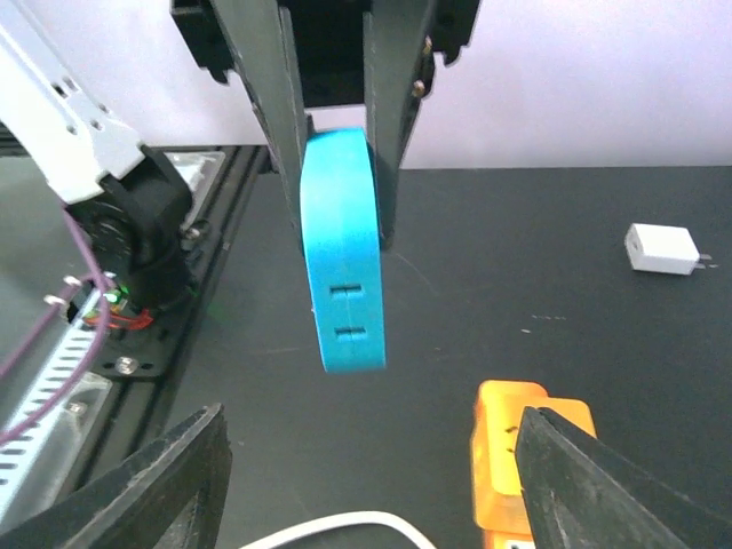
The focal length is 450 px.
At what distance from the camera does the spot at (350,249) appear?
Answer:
approximately 10.0 centimetres
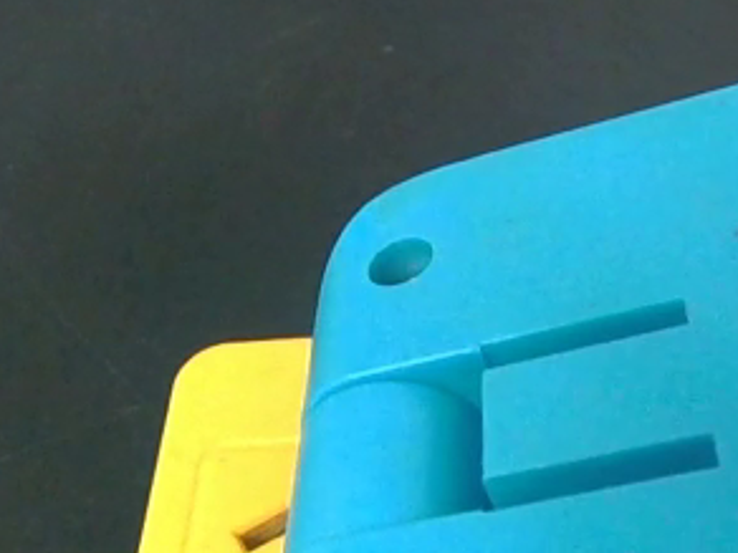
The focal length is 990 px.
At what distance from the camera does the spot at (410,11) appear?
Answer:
approximately 31.9 centimetres
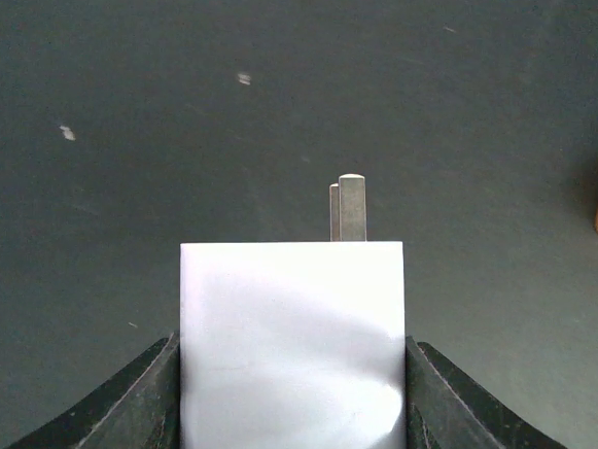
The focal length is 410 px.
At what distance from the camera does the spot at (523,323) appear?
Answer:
approximately 19.3 centimetres
